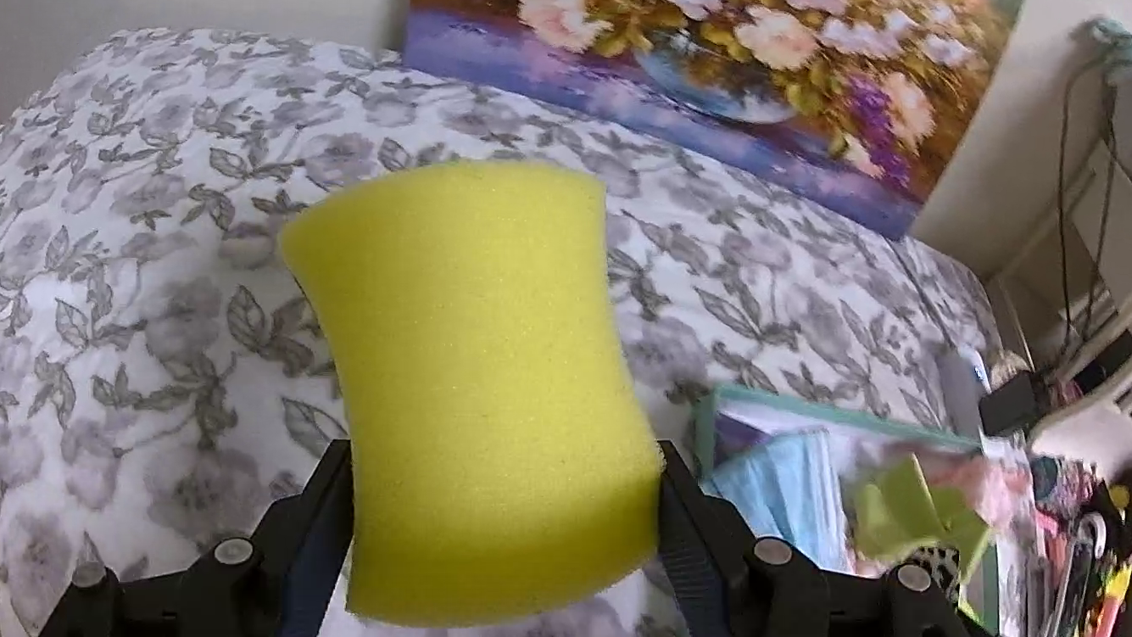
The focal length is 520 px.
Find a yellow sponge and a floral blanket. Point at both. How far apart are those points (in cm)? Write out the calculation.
Yellow sponge: at (506, 458), depth ≈ 9.3 cm
Floral blanket: at (82, 362), depth ≈ 27.0 cm
Offset across the image ≈ 28.3 cm
Depth offset = 27.0 − 9.3 = 17.7 cm
Total distance = √(offset across the image² + depth offset²) = √(28.3² + 17.7²) = 33.4 cm
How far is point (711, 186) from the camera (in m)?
0.46
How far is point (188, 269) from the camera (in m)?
0.33
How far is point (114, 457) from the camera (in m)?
0.24
